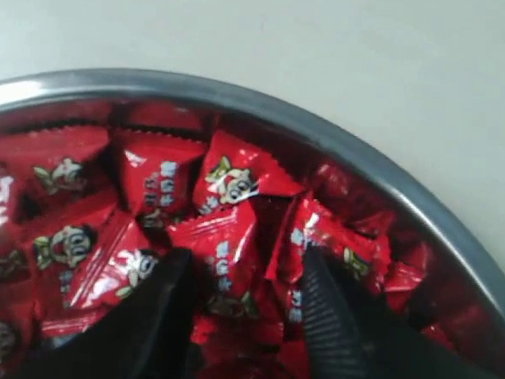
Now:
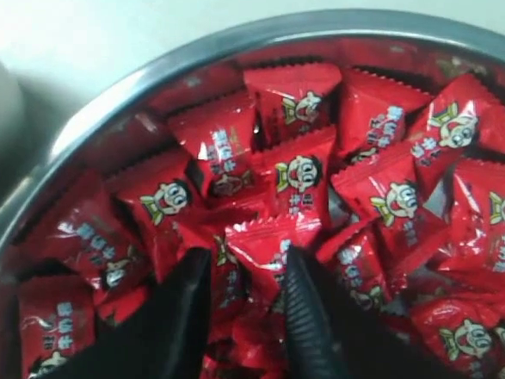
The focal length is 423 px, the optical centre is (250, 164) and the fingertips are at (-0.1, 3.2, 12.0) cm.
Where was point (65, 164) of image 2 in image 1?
out of view
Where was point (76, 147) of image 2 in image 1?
out of view
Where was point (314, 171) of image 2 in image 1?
[86, 243]
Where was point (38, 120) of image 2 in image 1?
out of view
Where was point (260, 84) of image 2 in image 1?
[4, 154]
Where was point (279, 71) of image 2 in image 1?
[27, 137]
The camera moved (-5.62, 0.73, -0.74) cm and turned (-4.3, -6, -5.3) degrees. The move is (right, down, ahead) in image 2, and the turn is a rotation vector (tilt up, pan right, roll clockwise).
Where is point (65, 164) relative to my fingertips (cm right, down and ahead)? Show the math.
Same point in image 1: out of view, so can't triangulate
Estimated depth ~ 12.3 cm
Right of the camera = (x - centre x) * depth / focal length = (65 - 250) * 12.3 / 423 = -5.4 cm
Down from the camera = (y - centre y) * depth / focal length = (164 - 164) * 12.3 / 423 = 0.0 cm
Offset = (right, down, depth) - fingertips = (-5.4, 0.0, 12.3) - (-0.1, 3.2, 12.0) = (-5.3, -3.2, 0.3) cm
Would closing now pinch that exact spot? no
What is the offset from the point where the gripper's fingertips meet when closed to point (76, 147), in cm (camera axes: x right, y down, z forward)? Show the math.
Same point in image 1: out of view, so can't triangulate
Estimated depth ~ 12.3 cm
Right of the camera = (x - centre x) * depth / focal length = (76 - 250) * 12.3 / 423 = -5.1 cm
Down from the camera = (y - centre y) * depth / focal length = (147 - 164) * 12.3 / 423 = -0.5 cm
Offset = (right, down, depth) - fingertips = (-5.1, -0.5, 12.3) - (-0.1, 3.2, 12.0) = (-5.0, -3.7, 0.3) cm
Would closing now pinch that exact spot? no
